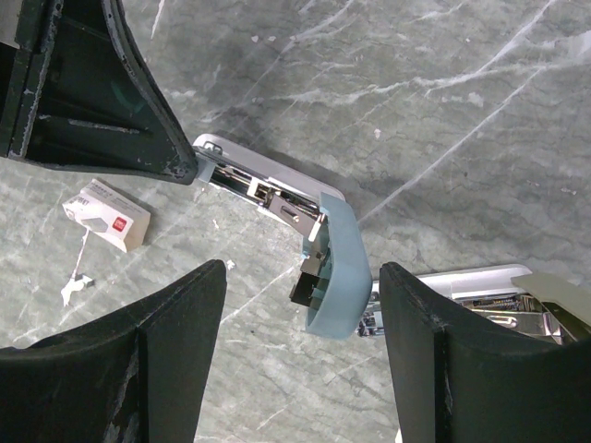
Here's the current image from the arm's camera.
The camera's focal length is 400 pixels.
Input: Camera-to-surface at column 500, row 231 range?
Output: 0.213 meters.
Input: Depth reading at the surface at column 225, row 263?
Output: 0.279 meters.
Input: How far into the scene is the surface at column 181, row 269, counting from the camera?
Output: 0.294 meters.
